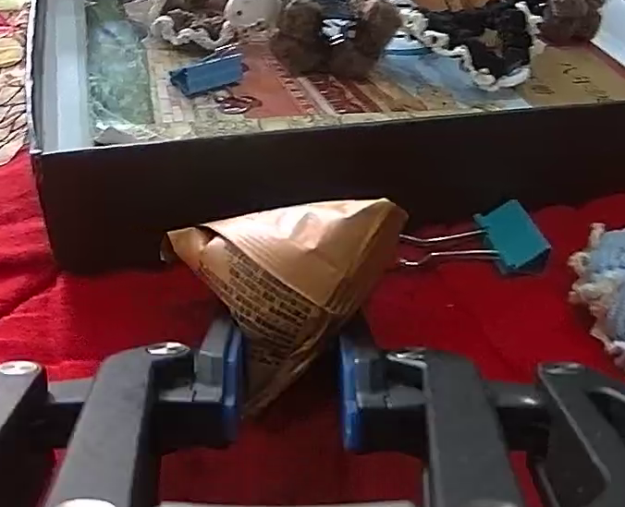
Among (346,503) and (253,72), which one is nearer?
(346,503)

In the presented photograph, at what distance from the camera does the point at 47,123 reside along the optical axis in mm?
207

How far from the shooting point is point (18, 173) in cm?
22.0

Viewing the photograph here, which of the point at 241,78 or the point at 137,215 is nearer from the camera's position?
the point at 137,215

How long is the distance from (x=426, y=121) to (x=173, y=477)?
117mm

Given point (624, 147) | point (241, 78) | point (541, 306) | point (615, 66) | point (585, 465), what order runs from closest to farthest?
point (585, 465)
point (541, 306)
point (624, 147)
point (241, 78)
point (615, 66)

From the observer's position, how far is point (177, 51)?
0.925 ft

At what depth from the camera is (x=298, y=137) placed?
0.590 feet

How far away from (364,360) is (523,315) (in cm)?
10.0

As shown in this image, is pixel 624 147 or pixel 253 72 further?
pixel 253 72

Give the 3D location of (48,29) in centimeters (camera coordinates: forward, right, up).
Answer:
(25.7, -10.9, 9.0)

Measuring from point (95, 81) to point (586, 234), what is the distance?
193mm

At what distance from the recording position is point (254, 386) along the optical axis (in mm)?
140

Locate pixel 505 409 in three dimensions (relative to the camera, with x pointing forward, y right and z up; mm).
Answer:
(96, 28, -23)

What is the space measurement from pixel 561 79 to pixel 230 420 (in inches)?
10.28

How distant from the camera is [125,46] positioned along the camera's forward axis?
278 mm

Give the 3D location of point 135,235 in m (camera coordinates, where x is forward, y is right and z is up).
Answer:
(0.185, -0.048, 0.004)

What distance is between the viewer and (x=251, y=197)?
18.9cm

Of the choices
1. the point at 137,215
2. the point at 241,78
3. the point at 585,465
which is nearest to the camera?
the point at 585,465

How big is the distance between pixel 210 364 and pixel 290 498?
5.0 cm

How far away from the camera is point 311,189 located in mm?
194

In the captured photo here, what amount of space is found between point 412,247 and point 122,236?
89 millimetres

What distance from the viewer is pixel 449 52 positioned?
10.52 inches
